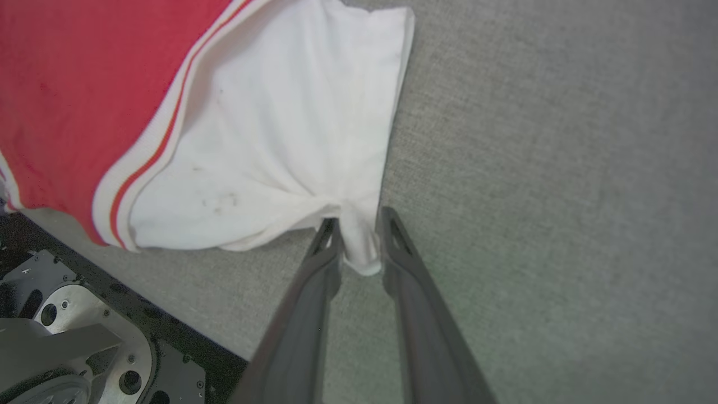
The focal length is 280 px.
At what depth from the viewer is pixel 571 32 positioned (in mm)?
119

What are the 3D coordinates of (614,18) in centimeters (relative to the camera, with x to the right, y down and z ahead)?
(11.8, -8.3, 11.7)

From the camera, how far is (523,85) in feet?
0.39

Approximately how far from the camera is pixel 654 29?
11.2cm

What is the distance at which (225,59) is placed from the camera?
0.13 meters

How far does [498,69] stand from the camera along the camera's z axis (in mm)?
121

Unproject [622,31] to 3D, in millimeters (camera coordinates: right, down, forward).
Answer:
(121, -77, 116)

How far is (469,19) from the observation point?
0.12m

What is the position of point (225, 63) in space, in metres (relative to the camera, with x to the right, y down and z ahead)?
(-0.064, -0.067, 0.132)

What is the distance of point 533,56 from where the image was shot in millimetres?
120

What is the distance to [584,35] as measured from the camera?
4.68 inches

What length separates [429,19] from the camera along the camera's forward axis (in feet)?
0.42

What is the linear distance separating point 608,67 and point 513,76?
0.141 ft
